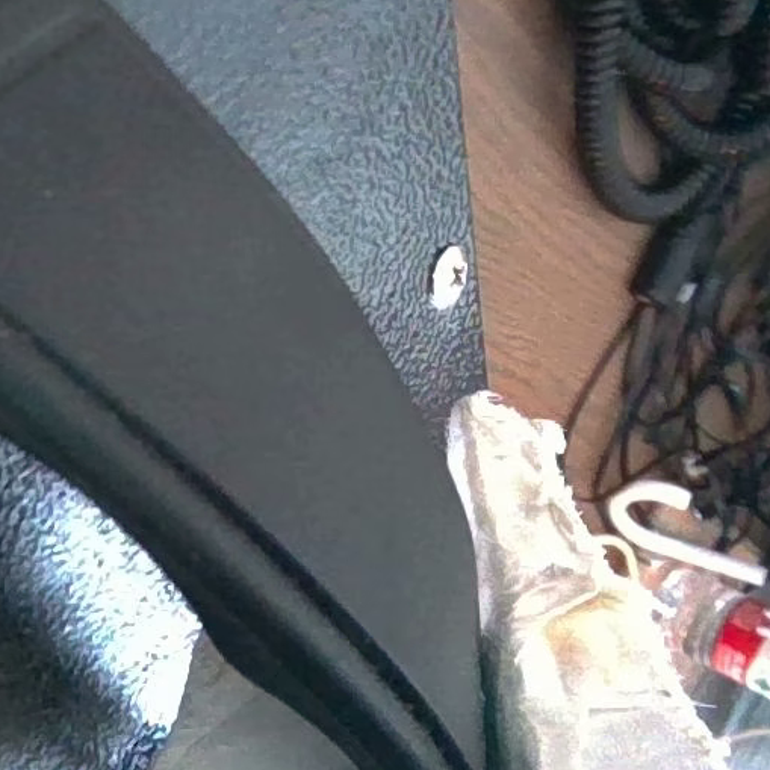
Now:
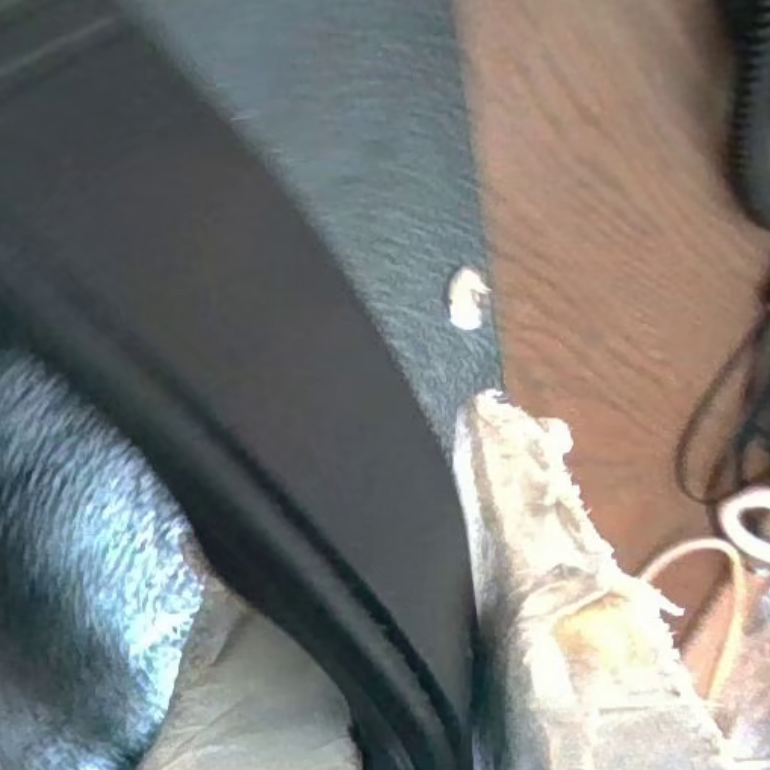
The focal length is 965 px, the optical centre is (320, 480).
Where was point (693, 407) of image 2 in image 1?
[569, 405]
